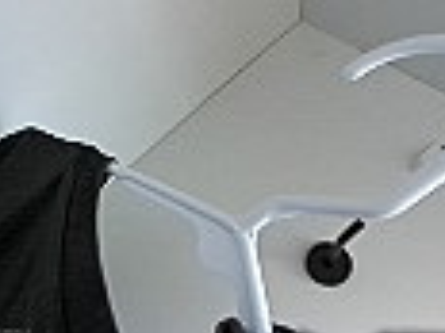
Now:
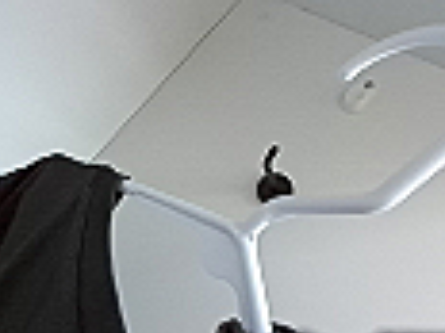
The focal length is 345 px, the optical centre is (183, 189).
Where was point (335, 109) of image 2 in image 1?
[399, 168]
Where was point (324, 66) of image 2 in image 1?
[385, 116]
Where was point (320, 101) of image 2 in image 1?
[381, 156]
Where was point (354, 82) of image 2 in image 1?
[422, 139]
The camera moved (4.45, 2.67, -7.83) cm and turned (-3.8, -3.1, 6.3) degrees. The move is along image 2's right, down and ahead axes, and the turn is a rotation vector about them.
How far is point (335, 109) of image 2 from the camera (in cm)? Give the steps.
In image 1: (399, 168)
Lens distortion: small
Corrected for the turn = (399, 168) rotated by (3.8, 3.1, -6.3) degrees = (423, 118)
Disparity in x = 423 - 335 = 88 px
Pixels from centre = 423 - 183 = 240 px
Depth = (focal length * move right - pixels from centre * move ahead) / disparity = (345 * 4.45 - 240 * (-7.83)) / 88 = (1535.25 - (-1879.2)) / 88 = 3414.45 / 88 = 38.8 cm
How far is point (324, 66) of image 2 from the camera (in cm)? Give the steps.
In image 1: (385, 116)
Lens distortion: small
Corrected for the turn = (385, 116) rotated by (3.8, 3.1, -6.3) degrees = (404, 65)
Disparity in x = 404 - 324 = 80 px
Pixels from centre = 404 - 183 = 221 px
Depth = (focal length * move right - pixels from centre * move ahead) / disparity = (345 * 4.45 - 221 * (-7.83)) / 80 = (1535.25 - (-1730.43)) / 80 = 3265.68 / 80 = 40.8 cm
